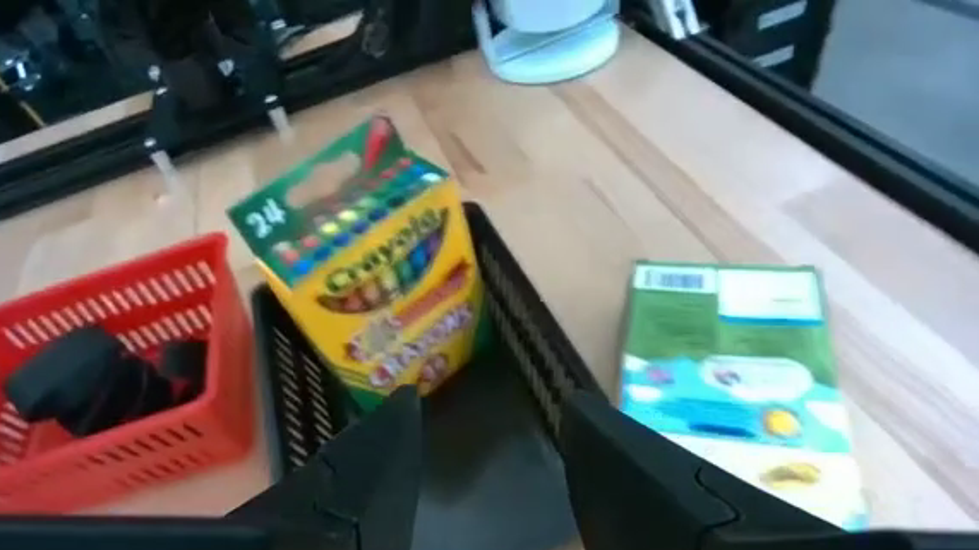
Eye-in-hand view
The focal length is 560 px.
Could you tell me the width of the Crayola crayon packet?
[1] 7.4 centimeters [2] 15.3 centimeters

1

